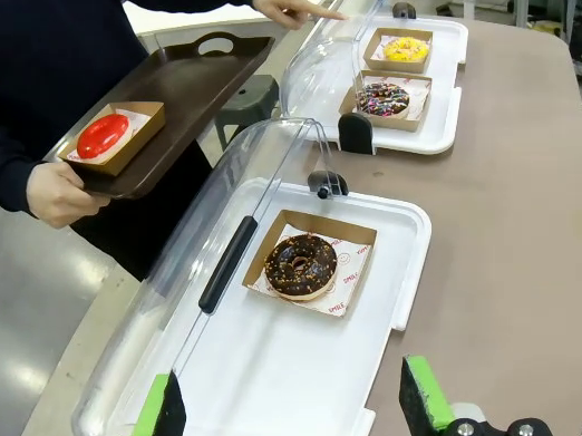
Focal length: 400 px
Q1. Which of the chocolate donut @ (x=299, y=268) or the yellow donut @ (x=406, y=49) could be slid left, as the camera sees it, without getting any closer to the other?
[A] the yellow donut [B] the chocolate donut
A1. B

Q2. A tight bounding box around the yellow donut @ (x=406, y=49) must grow to also include the chocolate donut @ (x=299, y=268). Which side edge has to be pushed outward, the right or left one?
[A] right [B] left
A2. B

